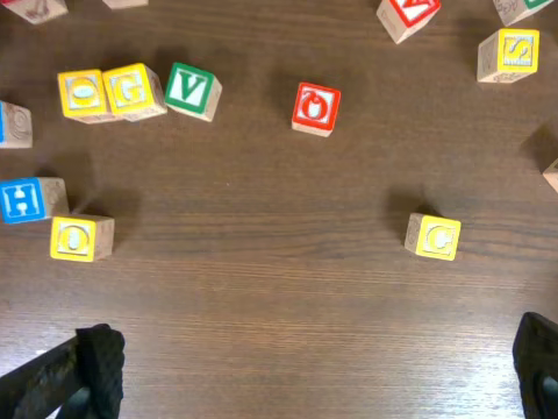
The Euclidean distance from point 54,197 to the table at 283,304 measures 19.6 centimetres.
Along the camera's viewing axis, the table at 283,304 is 31.4 centimetres out.
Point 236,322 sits 31.6 centimetres from the camera.
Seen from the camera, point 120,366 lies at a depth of 10.1 centimetres.
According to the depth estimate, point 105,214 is 31.7 centimetres from the camera.
